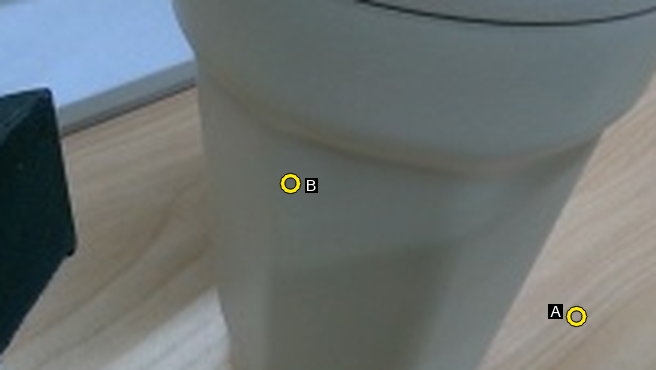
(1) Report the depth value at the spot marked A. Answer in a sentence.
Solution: The depth is 22.7 centimetres.
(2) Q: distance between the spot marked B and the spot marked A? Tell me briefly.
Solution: Looks like 14.0 centimetres.
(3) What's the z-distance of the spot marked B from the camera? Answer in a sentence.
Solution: I'd estimate 12.6 centimetres.
